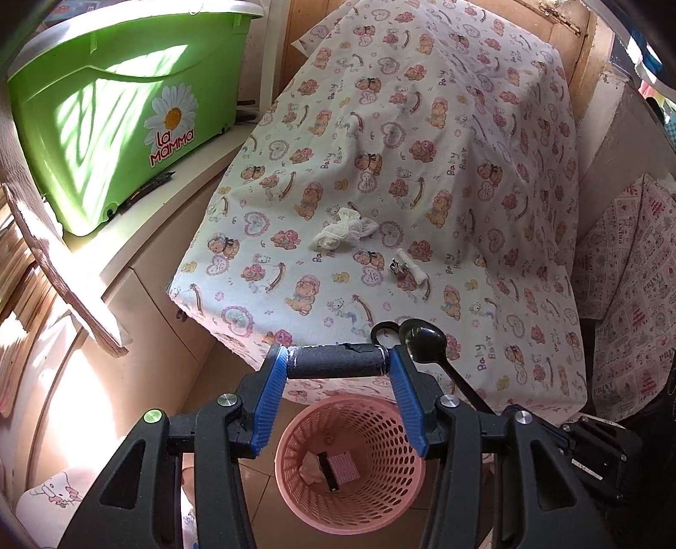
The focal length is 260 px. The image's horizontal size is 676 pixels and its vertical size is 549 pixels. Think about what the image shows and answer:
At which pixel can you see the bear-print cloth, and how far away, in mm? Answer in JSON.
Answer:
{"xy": [465, 190], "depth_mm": 291}

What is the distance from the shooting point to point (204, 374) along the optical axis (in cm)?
55.9

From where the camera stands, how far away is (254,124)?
1.599 feet

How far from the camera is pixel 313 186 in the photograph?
31.0 centimetres

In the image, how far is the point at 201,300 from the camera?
23.1 centimetres

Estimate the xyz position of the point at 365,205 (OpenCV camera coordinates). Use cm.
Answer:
(3.5, -8.9, 32.8)

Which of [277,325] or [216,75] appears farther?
[216,75]

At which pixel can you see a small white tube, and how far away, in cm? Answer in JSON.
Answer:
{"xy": [410, 265], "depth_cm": 29.8}

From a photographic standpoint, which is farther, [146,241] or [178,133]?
[178,133]

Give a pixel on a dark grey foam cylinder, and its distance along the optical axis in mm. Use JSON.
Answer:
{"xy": [335, 362], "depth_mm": 124}

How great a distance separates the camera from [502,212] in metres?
0.307

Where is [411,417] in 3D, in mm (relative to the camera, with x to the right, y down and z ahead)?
(26, 50, 79)

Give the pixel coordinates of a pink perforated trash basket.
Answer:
(294, 491)

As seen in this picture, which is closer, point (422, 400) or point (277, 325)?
point (422, 400)

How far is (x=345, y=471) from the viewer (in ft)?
1.501

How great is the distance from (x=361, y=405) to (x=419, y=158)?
1.325 feet

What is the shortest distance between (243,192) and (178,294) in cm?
15.3

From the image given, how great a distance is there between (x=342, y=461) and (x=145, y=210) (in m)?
0.602

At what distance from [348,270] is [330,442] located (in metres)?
0.453

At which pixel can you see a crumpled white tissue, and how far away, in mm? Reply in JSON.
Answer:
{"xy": [344, 229], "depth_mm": 297}

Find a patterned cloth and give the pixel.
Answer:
(631,276)

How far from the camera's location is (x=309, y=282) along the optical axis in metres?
0.270

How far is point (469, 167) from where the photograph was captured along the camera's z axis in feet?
0.922
